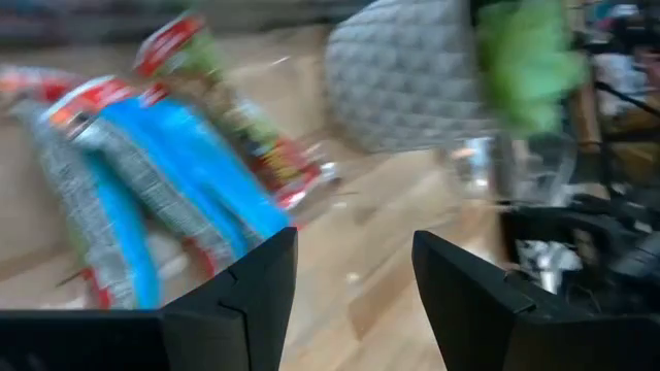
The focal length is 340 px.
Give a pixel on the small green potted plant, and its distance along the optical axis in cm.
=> column 528, row 67, 19.6 cm
